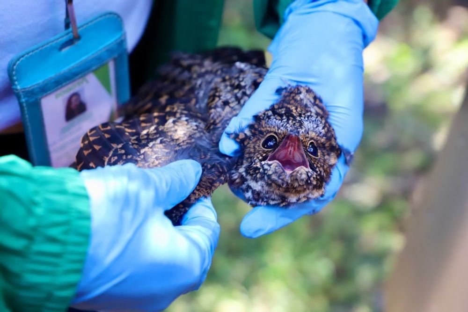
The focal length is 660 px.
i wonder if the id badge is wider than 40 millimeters Yes
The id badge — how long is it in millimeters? 115
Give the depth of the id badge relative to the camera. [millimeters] 452
